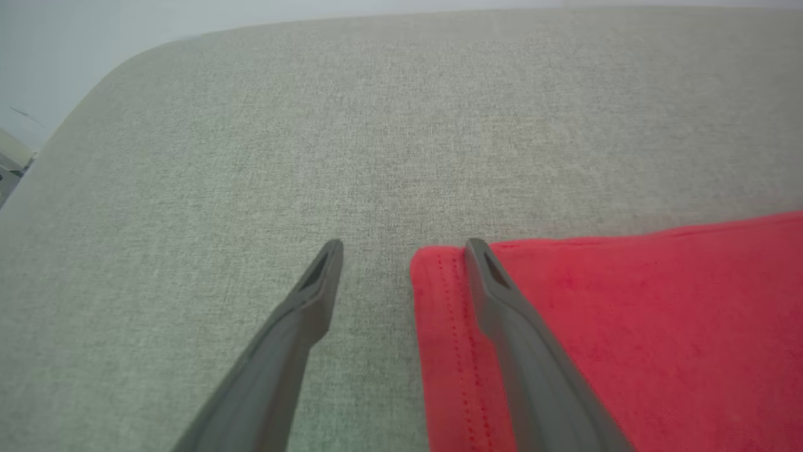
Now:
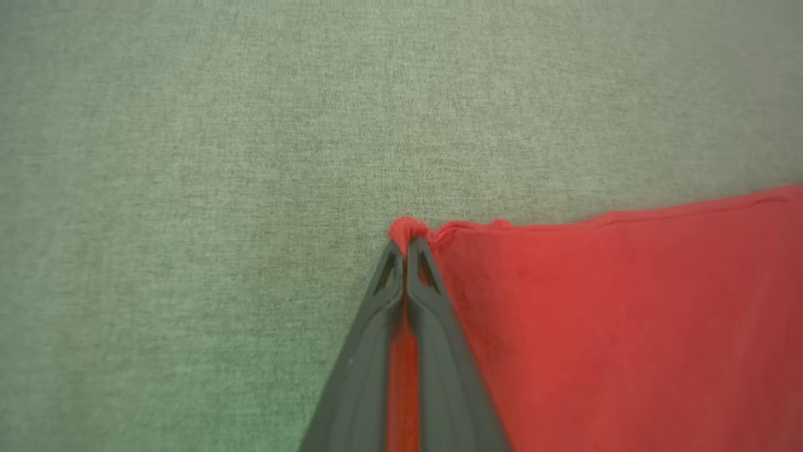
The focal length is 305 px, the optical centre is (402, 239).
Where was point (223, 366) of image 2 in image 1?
[328, 357]
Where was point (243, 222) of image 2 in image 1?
[346, 242]
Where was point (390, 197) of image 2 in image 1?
[465, 220]
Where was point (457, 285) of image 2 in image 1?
[531, 292]
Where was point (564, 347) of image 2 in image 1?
[648, 354]
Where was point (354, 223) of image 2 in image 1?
[435, 242]
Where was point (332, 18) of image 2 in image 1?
[411, 93]
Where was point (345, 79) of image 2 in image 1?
[423, 135]
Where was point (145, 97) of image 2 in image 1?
[276, 157]
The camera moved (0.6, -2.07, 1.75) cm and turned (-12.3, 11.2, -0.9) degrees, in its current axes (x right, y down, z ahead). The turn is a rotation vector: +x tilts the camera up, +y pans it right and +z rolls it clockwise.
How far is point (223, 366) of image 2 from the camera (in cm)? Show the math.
In image 1: (328, 357)
Lens distortion: small
Corrected for the turn = (328, 357) rotated by (12.3, -11.2, 0.9) degrees = (266, 290)
Disparity in y = 290 − 366 = -76 px
Pixels from centre = 290 − 239 = 51 px
Depth = (focal length × move down − pixels from centre × move ahead) ÷ disparity = (305 × (-2.07) − 51 × 1.75) ÷ (-76) = (-631.35 − 89.25) ÷ (-76) = -720.6 ÷ (-76) = 9.5 cm
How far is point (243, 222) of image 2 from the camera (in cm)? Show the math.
In image 1: (346, 242)
Lens distortion: small
Corrected for the turn = (346, 242) rotated by (12.3, -11.2, 0.9) degrees = (279, 172)
Disparity in y = 172 − 222 = -50 px
Pixels from centre = 172 − 239 = -67 px
Depth = (focal length × move down − pixels from centre × move ahead) ÷ disparity = (305 × (-2.07) − (-67) × 1.75) ÷ (-50) = (-631.35 − (-117.25)) ÷ (-50) = -514.1 ÷ (-50) = 10.3 cm
